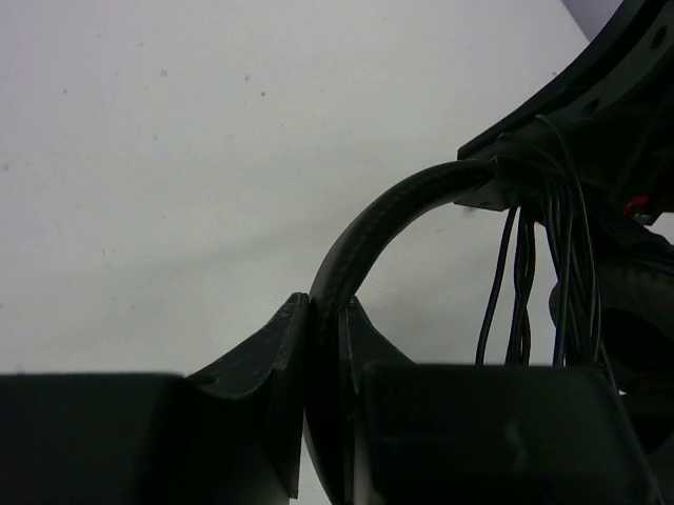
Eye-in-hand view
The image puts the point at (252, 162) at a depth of four hundred thirty-two millimetres.
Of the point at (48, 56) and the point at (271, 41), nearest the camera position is the point at (48, 56).
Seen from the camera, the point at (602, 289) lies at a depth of one hundred seventy-six millimetres.
